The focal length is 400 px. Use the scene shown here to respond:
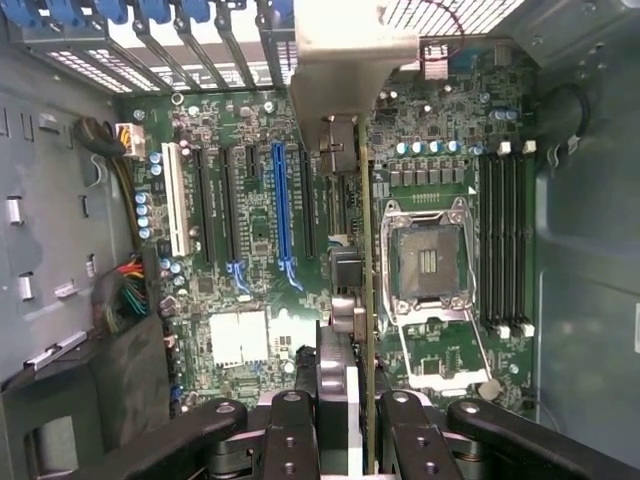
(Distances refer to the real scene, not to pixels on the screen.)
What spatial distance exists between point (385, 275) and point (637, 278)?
0.16 meters

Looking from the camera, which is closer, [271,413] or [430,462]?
[430,462]

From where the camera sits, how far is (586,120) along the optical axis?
25.7 cm

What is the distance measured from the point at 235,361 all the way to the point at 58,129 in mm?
207

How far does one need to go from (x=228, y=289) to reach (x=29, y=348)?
0.14 m

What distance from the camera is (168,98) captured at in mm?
302

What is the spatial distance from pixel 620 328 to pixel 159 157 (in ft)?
1.10

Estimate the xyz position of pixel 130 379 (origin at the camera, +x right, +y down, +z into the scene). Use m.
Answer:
(-0.118, 0.084, 0.244)

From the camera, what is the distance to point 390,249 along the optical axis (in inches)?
12.61

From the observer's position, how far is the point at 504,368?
338 millimetres

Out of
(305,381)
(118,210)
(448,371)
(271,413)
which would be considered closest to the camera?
(271,413)

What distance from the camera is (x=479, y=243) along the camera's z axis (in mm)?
323

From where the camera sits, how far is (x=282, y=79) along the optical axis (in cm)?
28.2

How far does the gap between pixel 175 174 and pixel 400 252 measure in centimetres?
18.6

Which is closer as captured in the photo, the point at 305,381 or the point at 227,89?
the point at 305,381

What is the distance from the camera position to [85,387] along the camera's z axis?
203mm

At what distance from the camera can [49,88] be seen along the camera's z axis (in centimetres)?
22.2

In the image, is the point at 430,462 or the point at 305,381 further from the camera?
the point at 305,381

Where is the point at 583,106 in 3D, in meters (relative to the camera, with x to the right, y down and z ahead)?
(0.174, -0.091, 0.256)

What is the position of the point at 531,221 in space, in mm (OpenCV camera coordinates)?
(175, -19, 323)

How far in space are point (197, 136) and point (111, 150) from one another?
69 millimetres

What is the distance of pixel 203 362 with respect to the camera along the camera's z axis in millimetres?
326

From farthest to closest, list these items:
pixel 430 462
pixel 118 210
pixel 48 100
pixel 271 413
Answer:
pixel 118 210 → pixel 48 100 → pixel 271 413 → pixel 430 462
